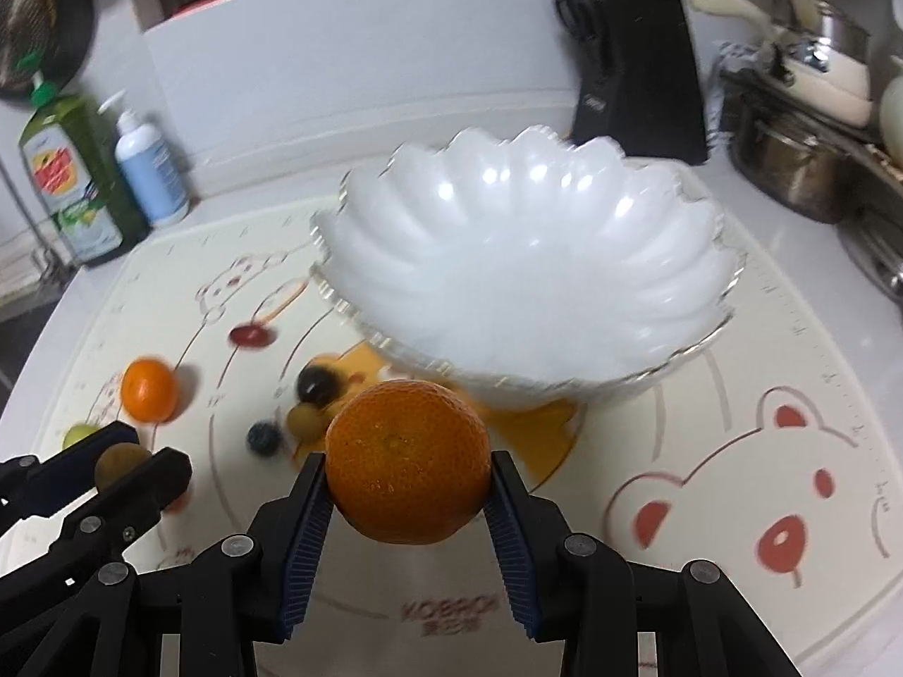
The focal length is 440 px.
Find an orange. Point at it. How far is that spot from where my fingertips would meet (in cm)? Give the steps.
Where the fingertips would meet: at (410, 468), depth ~ 12.9 cm
Orange: at (406, 447), depth ~ 10.1 cm
Forward = object depth - fingertip depth = 10.1 - 12.9 = -2.8 cm
Right of the fingertips ~ -0.1 cm
Down from the fingertips ~ -1.3 cm
Distance = sqrt(forward**2 + right**2 + down**2) = sqrt((-2.8)**2 + (-0.1)**2 + (-1.3)**2) = 3.1 cm
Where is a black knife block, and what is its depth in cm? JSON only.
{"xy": [645, 101], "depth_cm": 36.5}
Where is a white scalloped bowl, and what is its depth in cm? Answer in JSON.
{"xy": [531, 269], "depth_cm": 31.8}
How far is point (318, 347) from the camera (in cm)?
30.4
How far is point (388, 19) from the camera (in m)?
0.393
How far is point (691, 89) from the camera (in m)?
0.349
